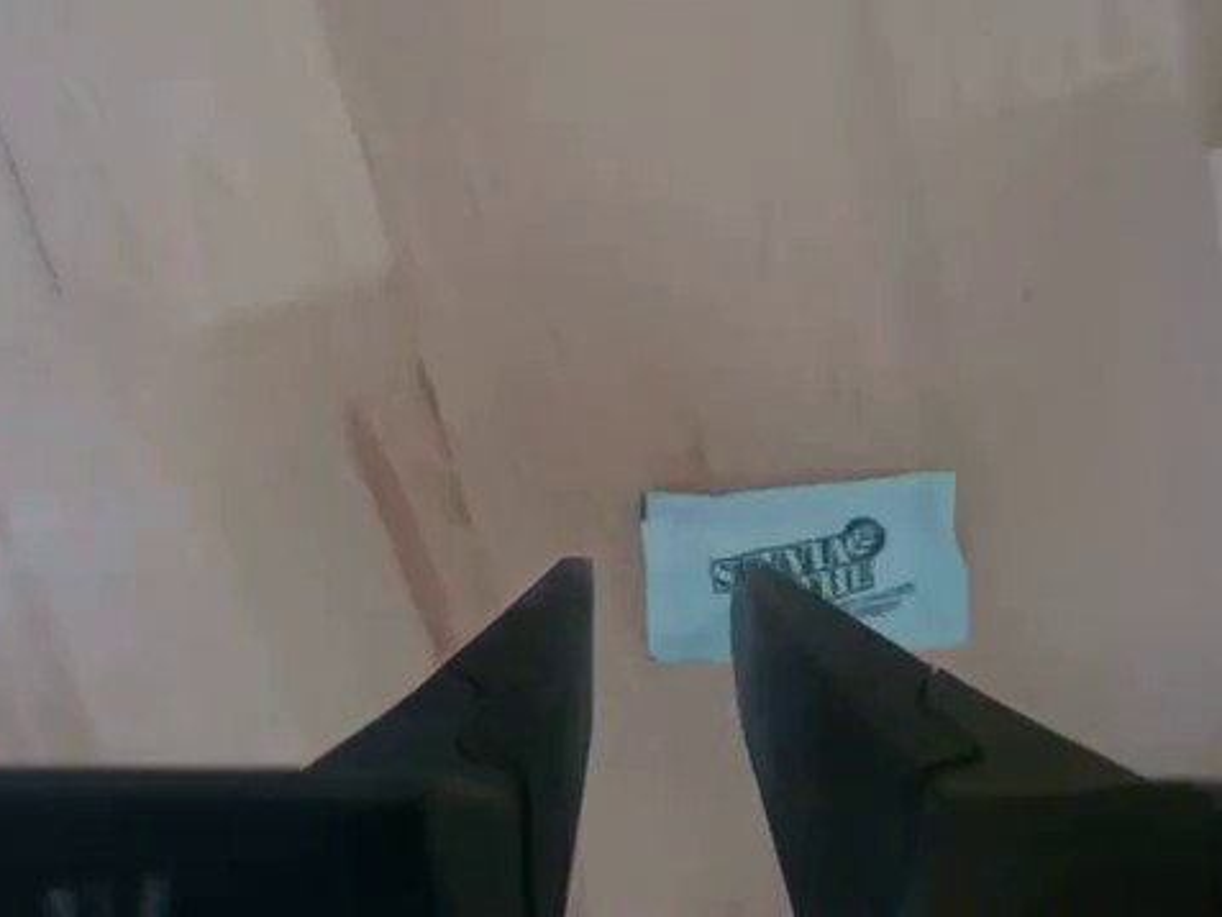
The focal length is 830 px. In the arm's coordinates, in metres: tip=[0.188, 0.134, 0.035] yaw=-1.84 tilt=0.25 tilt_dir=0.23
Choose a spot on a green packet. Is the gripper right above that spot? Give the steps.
Green packet: pixel (856, 536)
Spot straight below the gripper: (671, 522)
Offset right in the image ~ 0.033 m
Offset up in the image ~ -0.001 m
Image right, in the arm's axes = (cos(yaw), sin(yaw)) = (cos(-1.84), sin(-1.84)) = (-0.266, -0.964)
Image up, in the arm's axes = (-sin(yaw), cos(yaw)) = (0.964, -0.266)
Move = offset right * image right + offset up * image up = 0.033 * (-0.266, -0.964) + (-0.001) * (0.964, -0.266) = (-0.010, -0.032) m
Target = tip + move = (0.188, 0.134) + (-0.010, -0.032) = (0.178, 0.102) m
Distance to move = sqrt((-0.010)**2 + (-0.032)**2) = 0.034 m
Lined up (within 0.02 m)? 0.034 >= 0.02, so no
